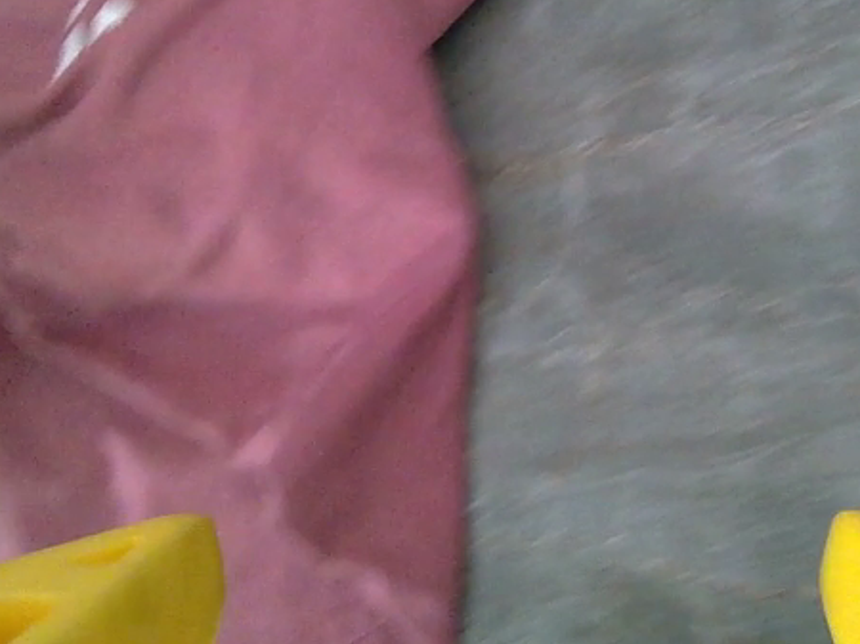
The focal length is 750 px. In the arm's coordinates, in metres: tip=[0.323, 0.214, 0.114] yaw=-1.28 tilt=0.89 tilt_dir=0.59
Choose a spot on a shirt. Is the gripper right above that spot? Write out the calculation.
Shirt: at (205, 253)
Where the gripper would land: (657, 555)
Error right in the picture ≈ -0.126 m
Error up in the picture ≈ 0.086 m
Picture right, in the arm's axes = (cos(yaw), sin(yaw)) = (cos(-1.28), sin(-1.28)) = (0.287, -0.958)
Picture up, in the arm's axes = (-sin(yaw), cos(yaw)) = (0.958, 0.287)
Move = error right × picture right + error up × picture up = -0.126 × (0.287, -0.958) + 0.086 × (0.958, 0.287) = (0.046, 0.145) m
New position = tip + move = (0.323, 0.214) + (0.046, 0.145) = (0.369, 0.359) m
Length of the move = √(0.046² + 0.145²) = 0.152 m
Lined up (within 0.02 m)? 0.152 ≥ 0.02, so no
